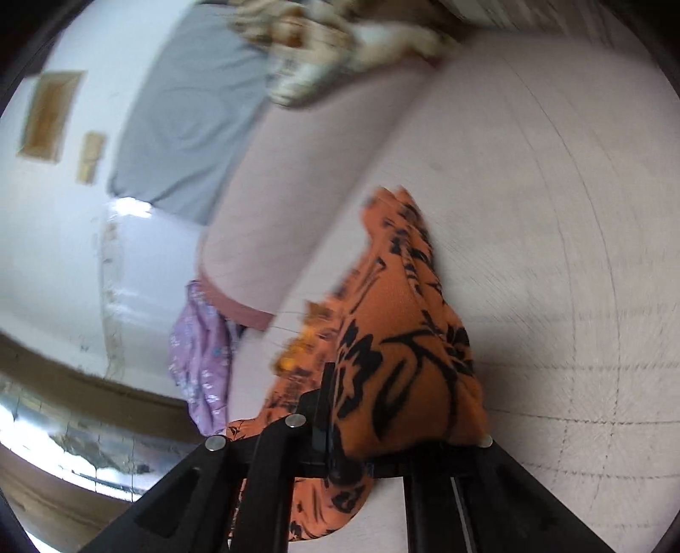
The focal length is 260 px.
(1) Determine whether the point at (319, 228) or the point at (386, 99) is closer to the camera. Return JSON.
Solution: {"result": "point at (386, 99)"}
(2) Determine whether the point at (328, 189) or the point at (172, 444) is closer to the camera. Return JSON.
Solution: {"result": "point at (328, 189)"}
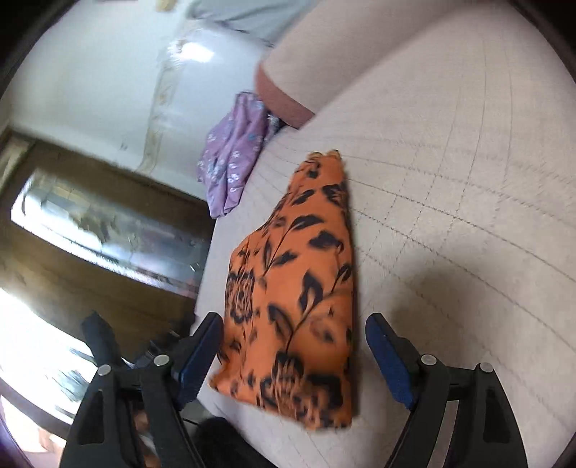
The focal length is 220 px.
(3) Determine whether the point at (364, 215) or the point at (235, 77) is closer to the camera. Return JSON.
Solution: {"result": "point at (364, 215)"}
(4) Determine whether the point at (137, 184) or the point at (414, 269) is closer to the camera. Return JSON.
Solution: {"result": "point at (414, 269)"}
